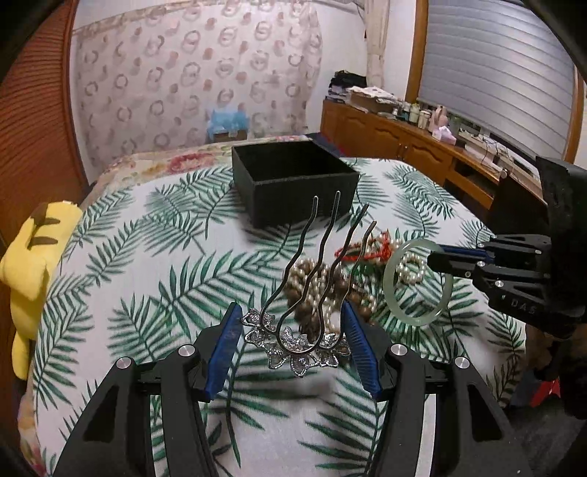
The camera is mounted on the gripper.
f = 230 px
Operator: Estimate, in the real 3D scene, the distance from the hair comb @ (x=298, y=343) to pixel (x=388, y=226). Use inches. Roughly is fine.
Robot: 8
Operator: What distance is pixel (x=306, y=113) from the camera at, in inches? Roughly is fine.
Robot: 79
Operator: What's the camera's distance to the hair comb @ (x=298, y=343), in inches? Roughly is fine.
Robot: 5
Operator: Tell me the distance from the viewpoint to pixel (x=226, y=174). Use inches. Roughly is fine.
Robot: 13
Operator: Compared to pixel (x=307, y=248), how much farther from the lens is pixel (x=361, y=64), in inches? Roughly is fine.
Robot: 56
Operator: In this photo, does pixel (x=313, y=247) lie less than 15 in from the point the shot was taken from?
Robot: Yes
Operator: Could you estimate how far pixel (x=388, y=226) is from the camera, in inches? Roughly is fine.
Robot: 11
